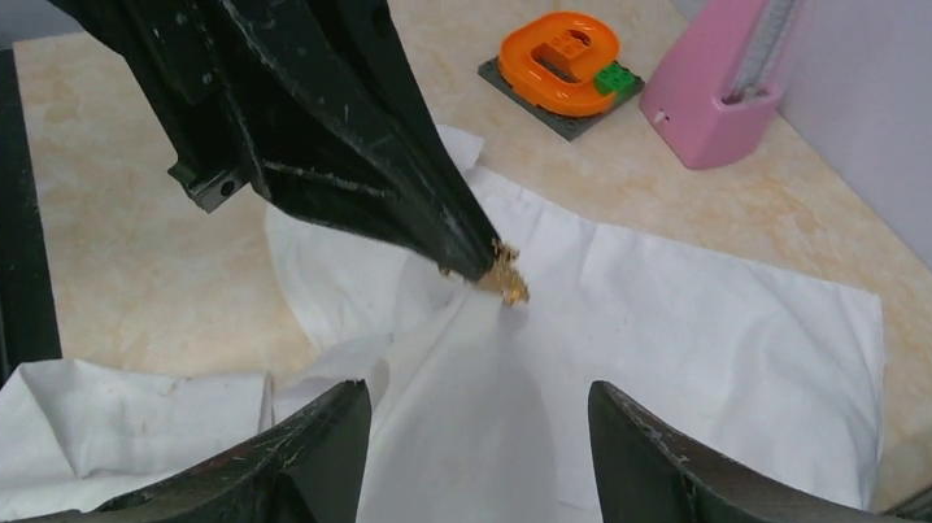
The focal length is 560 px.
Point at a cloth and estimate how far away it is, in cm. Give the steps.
Location: (739, 344)
Edge pixels: (303, 375), (882, 375)
Apparent size = 882 - 303 = 579 px
Physical size ~ 44.2 cm
Depth = focal length * physical size / apparent size = 560 * 44.2 / 579 = 42.7 cm
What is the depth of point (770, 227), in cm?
52.7
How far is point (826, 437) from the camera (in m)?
0.371
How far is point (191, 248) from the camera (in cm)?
43.8
